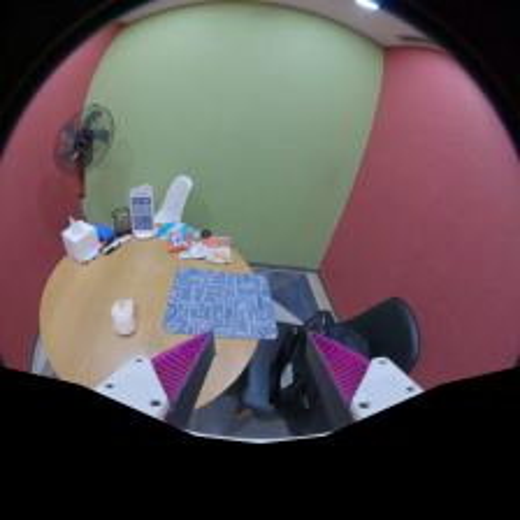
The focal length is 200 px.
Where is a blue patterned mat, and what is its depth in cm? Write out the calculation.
Location: (221, 298)
Opposite edges: (170, 299), (272, 309)
Size in pixels = sqrt((272 - 170)^2 + (309 - 299)^2) = 102 px
Physical size ≈ 29.3 cm
Distance = focal length * physical size / size in pixels = 200 * 29.3 / 102 = 57.5 cm
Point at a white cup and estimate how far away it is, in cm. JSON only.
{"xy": [124, 316], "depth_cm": 39.3}
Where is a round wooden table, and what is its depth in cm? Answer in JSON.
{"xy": [105, 284], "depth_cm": 48.8}
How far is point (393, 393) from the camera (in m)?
0.061
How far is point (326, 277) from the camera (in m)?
1.882
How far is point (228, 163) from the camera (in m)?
1.331
